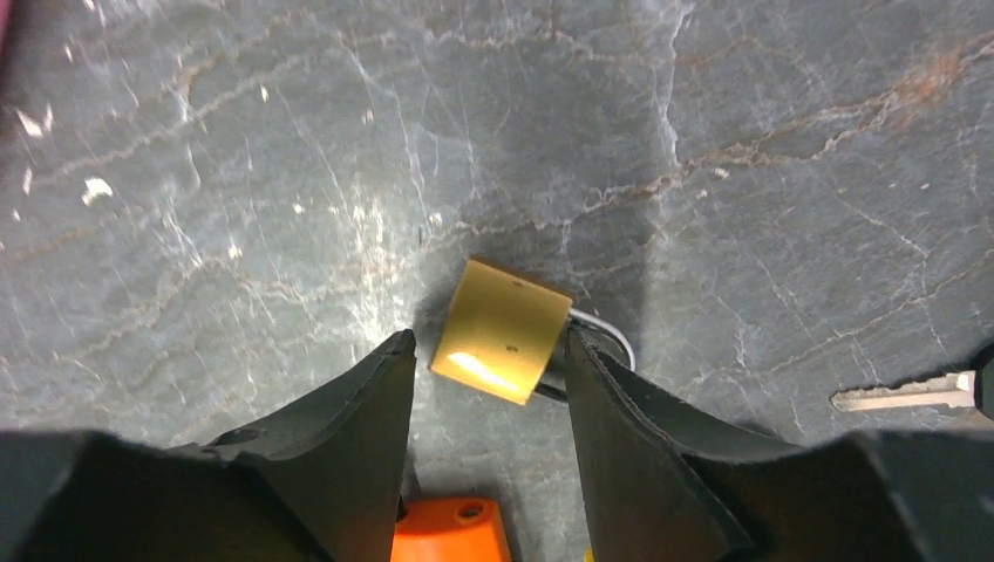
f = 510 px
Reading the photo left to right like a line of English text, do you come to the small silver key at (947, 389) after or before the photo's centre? after
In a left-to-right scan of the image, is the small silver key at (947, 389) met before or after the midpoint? after
